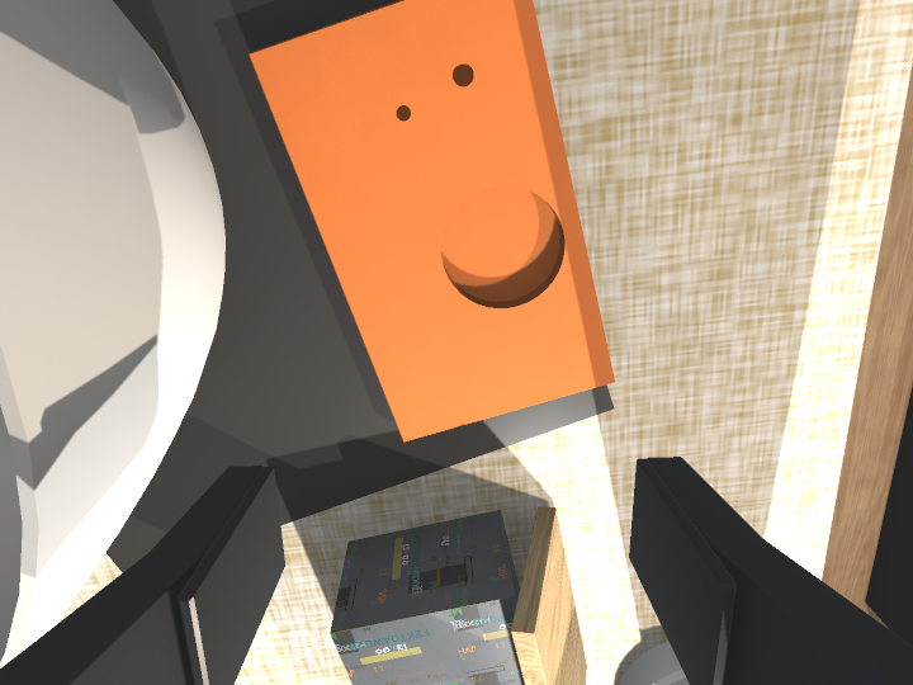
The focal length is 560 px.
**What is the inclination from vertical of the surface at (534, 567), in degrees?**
0

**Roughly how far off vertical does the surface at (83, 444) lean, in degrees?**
0

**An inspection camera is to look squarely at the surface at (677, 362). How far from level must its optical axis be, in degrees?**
90

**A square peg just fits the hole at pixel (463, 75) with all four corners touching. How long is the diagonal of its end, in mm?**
8

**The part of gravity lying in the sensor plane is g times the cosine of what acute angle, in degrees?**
68

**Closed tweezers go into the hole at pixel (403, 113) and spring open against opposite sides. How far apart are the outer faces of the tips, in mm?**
5

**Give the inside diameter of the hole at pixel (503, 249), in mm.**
49

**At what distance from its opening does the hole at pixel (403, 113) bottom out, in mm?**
5

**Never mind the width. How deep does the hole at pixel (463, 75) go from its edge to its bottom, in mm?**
7

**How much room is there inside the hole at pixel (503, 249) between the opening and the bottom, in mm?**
9

